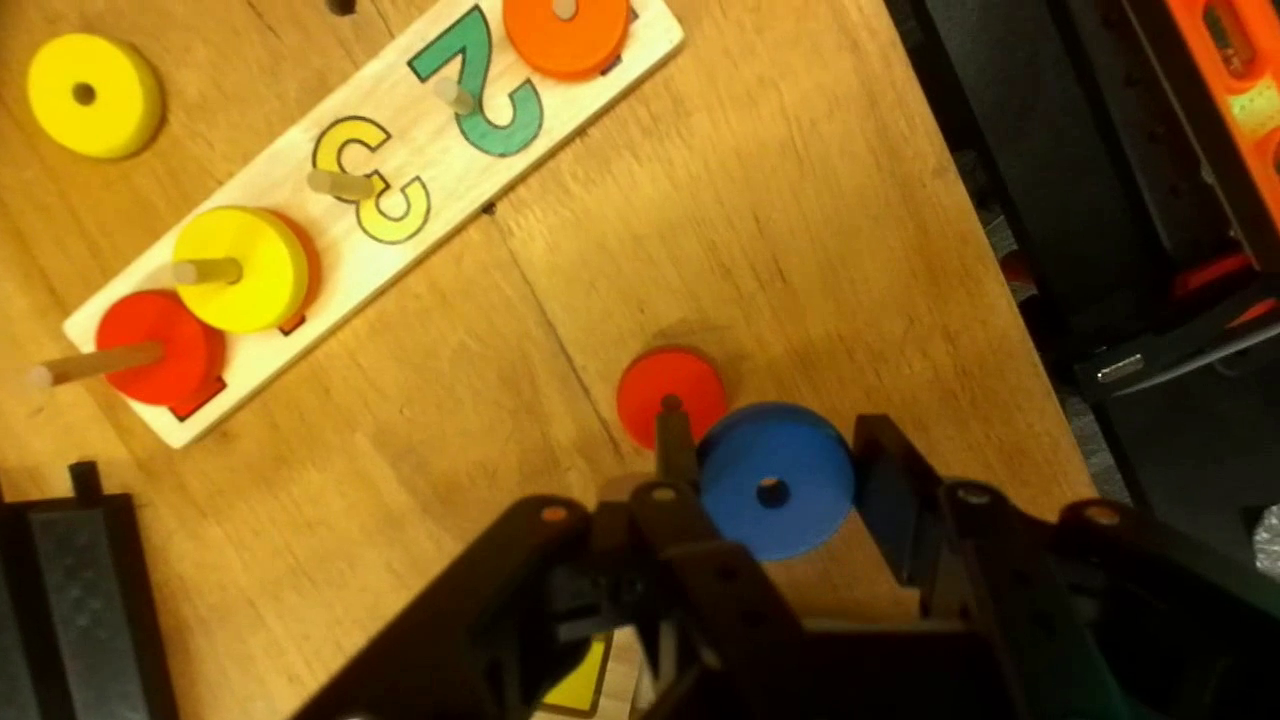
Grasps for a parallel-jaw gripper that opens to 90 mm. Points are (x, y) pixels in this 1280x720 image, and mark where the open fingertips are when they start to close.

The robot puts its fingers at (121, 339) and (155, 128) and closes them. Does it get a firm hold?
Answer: No

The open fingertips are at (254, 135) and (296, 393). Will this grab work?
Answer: Yes

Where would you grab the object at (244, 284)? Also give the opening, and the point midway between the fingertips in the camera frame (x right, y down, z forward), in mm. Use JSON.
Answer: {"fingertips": [[241, 171], [265, 363]], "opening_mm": 57, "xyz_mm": [-117, -28, 221]}

